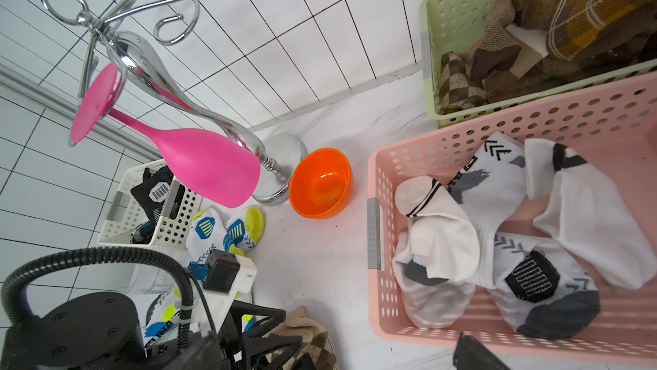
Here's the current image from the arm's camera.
fingertips to the pink basket at (382,295) = 0.181 meters
